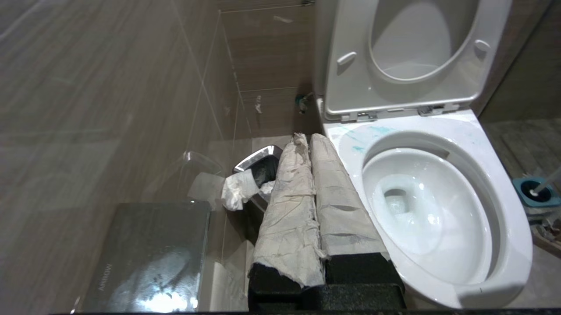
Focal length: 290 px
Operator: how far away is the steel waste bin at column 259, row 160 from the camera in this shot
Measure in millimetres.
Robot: Approximately 898 millimetres.
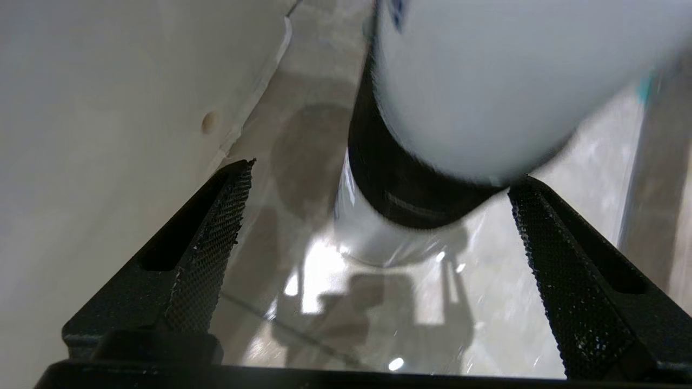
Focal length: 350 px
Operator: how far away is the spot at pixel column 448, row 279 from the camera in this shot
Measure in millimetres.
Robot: Approximately 224 millimetres.
